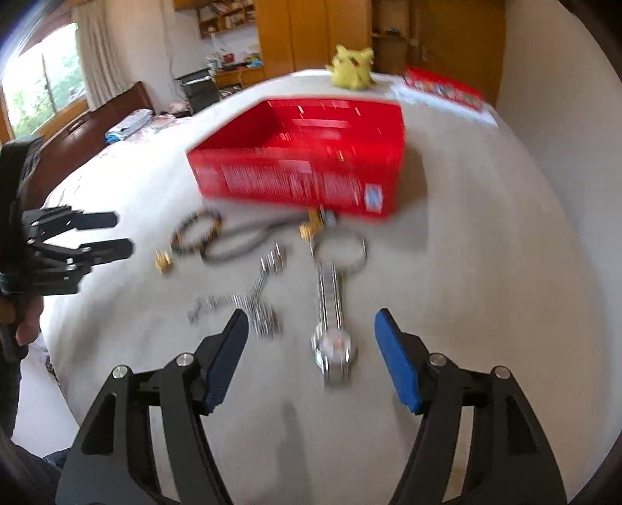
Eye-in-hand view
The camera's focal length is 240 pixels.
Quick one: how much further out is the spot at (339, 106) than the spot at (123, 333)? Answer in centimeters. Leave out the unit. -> 18.0
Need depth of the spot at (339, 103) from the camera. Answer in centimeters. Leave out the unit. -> 34.5
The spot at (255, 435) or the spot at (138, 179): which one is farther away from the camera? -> spot at (138, 179)
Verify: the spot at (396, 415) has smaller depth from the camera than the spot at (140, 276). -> yep
